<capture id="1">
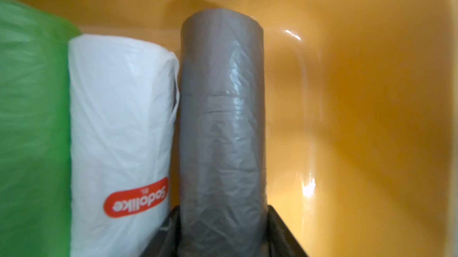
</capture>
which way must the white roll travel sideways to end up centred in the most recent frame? Right.
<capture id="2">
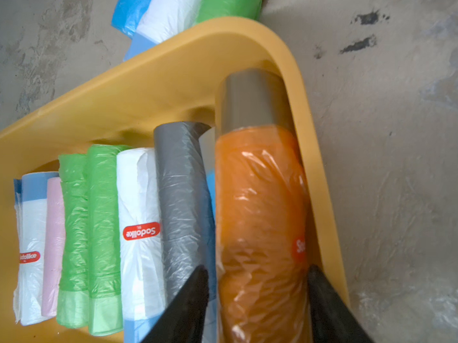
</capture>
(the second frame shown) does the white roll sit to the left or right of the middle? Left.
